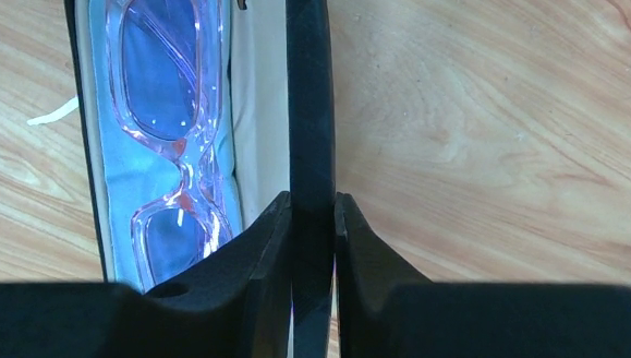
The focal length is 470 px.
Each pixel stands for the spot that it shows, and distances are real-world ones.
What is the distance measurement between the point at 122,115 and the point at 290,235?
0.082 meters

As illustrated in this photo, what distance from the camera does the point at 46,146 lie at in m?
0.201

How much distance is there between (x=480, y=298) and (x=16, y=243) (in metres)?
0.236

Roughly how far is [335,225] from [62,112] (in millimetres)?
138

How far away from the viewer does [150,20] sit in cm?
15.3

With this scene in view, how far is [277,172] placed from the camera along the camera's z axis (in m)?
0.152

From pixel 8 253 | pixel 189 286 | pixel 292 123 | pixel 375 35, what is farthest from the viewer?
pixel 8 253

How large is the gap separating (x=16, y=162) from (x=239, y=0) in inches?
4.81

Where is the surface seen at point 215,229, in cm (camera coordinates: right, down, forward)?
(-3.6, 1.8, 17.4)

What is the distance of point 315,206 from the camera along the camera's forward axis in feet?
0.407

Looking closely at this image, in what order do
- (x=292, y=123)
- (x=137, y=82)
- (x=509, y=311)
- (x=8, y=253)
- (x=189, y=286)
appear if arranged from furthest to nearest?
(x=8, y=253) → (x=137, y=82) → (x=292, y=123) → (x=189, y=286) → (x=509, y=311)

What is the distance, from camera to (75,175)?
206 millimetres

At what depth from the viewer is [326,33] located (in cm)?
11.4

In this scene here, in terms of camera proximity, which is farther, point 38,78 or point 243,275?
point 38,78

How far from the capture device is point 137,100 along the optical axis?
159 millimetres

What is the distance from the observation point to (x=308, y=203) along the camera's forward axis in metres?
0.124

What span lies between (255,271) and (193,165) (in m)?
0.089

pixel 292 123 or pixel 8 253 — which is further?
pixel 8 253

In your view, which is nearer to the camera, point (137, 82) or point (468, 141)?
point (137, 82)

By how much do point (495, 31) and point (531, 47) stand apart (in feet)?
0.056

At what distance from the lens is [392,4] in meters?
0.180

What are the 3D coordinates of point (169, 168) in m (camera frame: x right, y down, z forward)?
(-0.051, -0.004, 0.166)

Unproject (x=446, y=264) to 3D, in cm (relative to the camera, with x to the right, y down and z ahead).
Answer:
(6.2, 4.0, 22.3)
